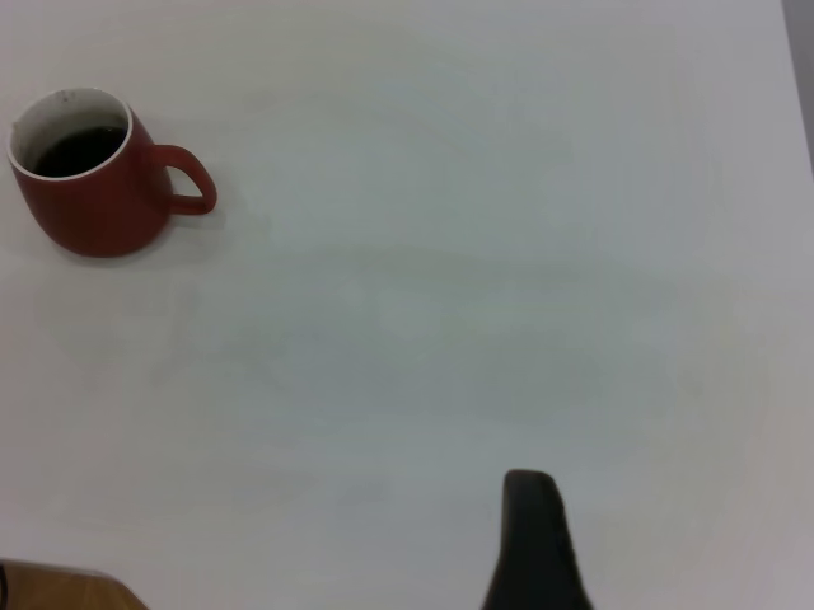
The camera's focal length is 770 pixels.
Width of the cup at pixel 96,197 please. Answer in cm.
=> approximately 9.1 cm
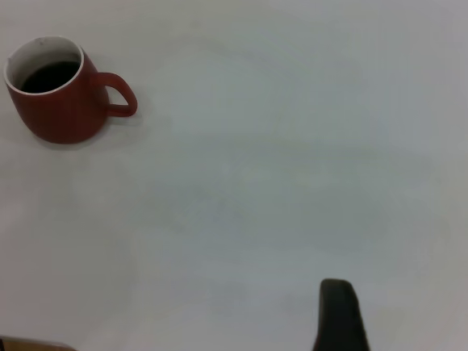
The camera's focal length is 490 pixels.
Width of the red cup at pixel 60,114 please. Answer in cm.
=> approximately 9.2 cm
